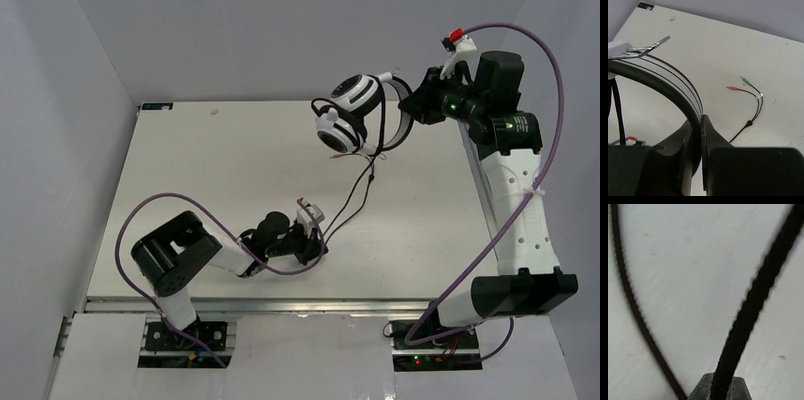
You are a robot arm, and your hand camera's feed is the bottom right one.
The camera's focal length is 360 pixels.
Range to pixel (631,318)?
(A) 167 mm (B) 360 mm
(A)
What's the camera depth reading for pixel (696,238)?
(A) 378 mm (B) 191 mm
(B)
What is the distance between the camera and pixel (625,361)?
(A) 159 mm (B) 92 mm (C) 276 mm
(A)
What depth would a depth sensor at the camera report for pixel (720,255)?
(A) 191 mm (B) 18 mm (C) 40 mm (D) 87 mm
(A)
